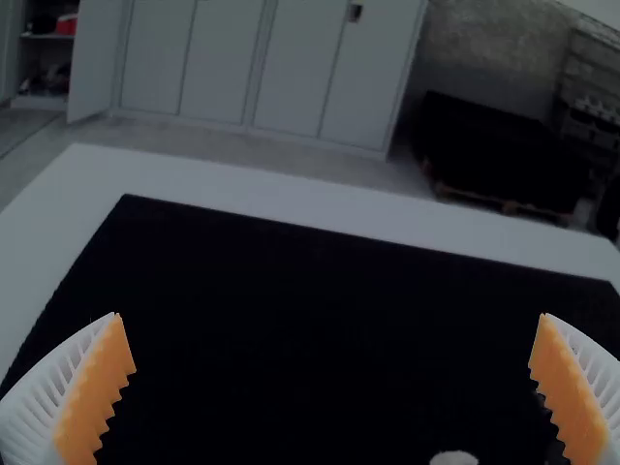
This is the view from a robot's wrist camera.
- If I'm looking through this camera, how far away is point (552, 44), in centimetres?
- Depth: 371.7 centimetres.
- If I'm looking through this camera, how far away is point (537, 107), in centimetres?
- Depth: 397.6 centimetres.
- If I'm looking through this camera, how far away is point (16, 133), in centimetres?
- Depth: 287.1 centimetres.
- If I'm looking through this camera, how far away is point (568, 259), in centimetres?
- Depth: 108.6 centimetres.
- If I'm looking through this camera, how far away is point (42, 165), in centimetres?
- Depth: 253.6 centimetres.
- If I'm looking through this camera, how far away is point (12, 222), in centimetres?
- Depth: 73.1 centimetres.
